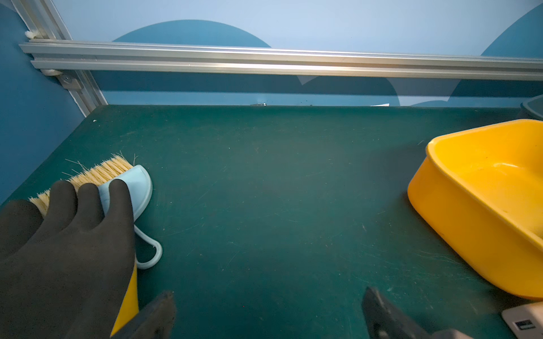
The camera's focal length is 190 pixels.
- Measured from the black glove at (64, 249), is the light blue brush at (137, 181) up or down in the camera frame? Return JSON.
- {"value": "up"}
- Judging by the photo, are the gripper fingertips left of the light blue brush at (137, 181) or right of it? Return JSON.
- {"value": "right"}
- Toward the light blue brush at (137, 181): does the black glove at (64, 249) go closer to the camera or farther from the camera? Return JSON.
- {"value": "farther"}
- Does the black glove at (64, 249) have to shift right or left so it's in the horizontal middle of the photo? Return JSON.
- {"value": "right"}
